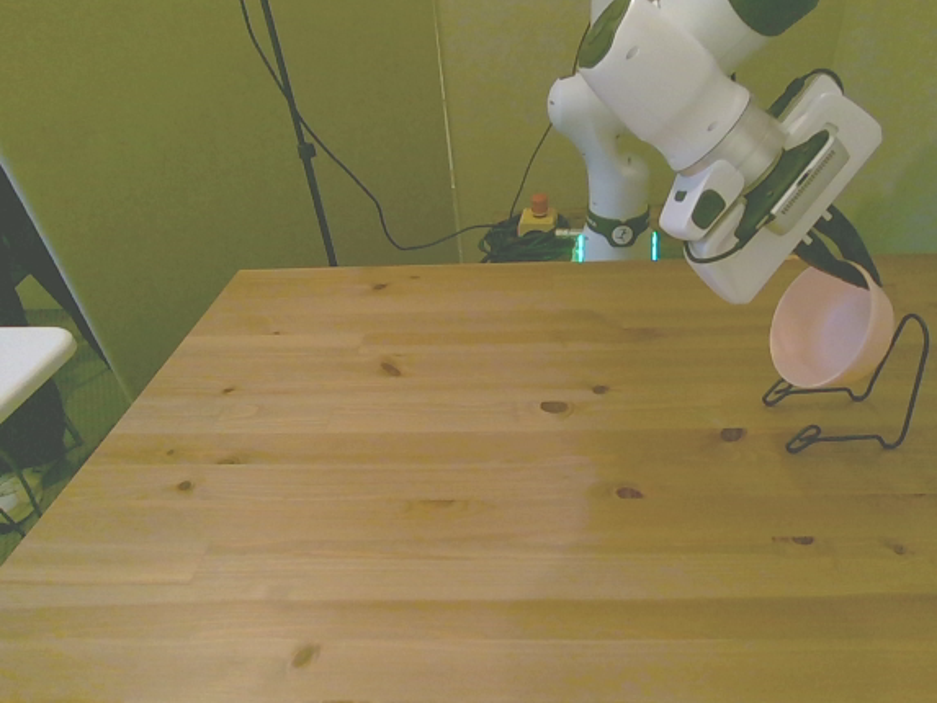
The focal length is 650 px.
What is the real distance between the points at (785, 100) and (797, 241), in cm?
12.1
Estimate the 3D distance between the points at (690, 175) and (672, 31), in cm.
11.4
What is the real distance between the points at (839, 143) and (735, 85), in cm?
11.0
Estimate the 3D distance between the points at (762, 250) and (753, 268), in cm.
1.7
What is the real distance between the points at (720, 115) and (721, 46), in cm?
7.3
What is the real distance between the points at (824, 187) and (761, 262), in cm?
8.3
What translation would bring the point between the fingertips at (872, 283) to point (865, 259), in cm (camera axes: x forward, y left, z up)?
-1.8, 1.6, 2.1
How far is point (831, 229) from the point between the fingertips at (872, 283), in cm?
7.5
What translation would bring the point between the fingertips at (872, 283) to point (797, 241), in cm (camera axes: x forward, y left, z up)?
-3.0, 8.3, 3.6
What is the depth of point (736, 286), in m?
0.567
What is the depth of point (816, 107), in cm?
54.4
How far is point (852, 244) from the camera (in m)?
0.582
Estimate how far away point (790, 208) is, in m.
0.559
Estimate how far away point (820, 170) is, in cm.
55.6
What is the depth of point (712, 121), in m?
0.512
